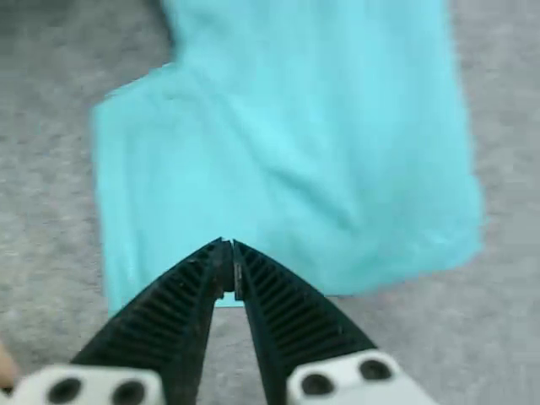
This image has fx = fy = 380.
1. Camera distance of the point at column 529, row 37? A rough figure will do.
23 cm
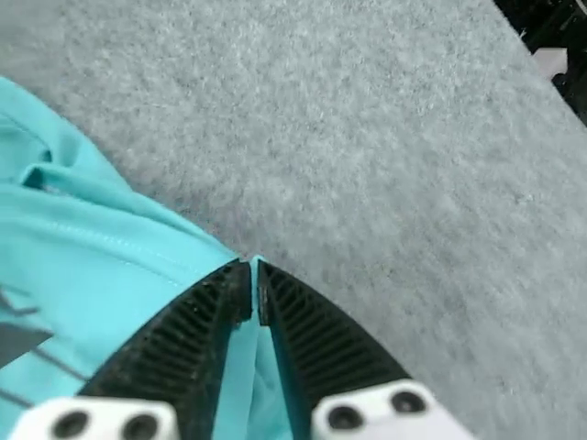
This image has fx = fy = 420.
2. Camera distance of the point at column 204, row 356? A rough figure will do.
9 cm
